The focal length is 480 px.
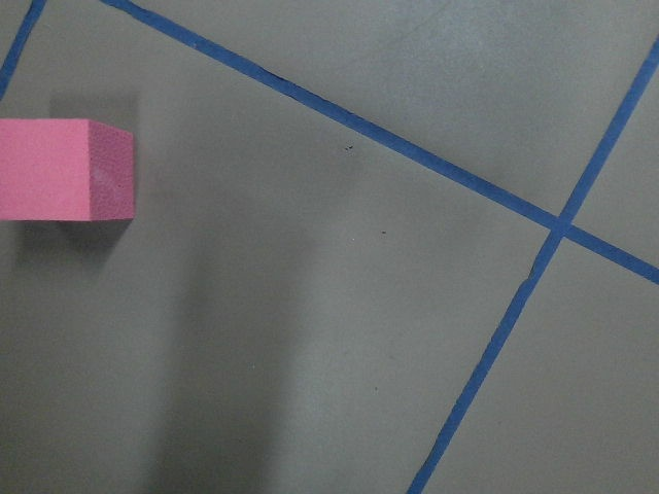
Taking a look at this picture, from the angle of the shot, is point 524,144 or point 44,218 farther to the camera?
point 524,144

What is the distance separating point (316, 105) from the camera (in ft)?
1.09

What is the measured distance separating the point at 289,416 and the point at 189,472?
0.285 ft

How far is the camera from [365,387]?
34.6 centimetres

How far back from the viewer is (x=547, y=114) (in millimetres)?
328

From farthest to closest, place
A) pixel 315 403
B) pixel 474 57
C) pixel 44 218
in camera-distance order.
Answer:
pixel 315 403 > pixel 474 57 > pixel 44 218

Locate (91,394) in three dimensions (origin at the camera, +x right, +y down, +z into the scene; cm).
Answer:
(-17.7, 11.0, 35.1)

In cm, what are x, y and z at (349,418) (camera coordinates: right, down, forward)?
(1.4, 12.6, 34.8)

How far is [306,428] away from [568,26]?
0.34m

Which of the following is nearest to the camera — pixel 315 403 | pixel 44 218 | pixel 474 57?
pixel 44 218

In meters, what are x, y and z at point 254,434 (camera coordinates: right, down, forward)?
(-0.056, 0.140, 0.350)

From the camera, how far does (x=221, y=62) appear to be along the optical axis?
33.1 cm

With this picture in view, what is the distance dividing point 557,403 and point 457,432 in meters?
0.07

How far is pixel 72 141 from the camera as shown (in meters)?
0.28

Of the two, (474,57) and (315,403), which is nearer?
(474,57)

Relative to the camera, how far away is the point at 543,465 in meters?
0.35

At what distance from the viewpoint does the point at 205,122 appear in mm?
334

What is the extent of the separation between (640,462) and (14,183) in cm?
46.1

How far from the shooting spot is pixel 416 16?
32.5cm

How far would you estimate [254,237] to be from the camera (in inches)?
13.36

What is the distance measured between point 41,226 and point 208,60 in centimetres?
16.9

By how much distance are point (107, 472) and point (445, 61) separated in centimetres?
38.6
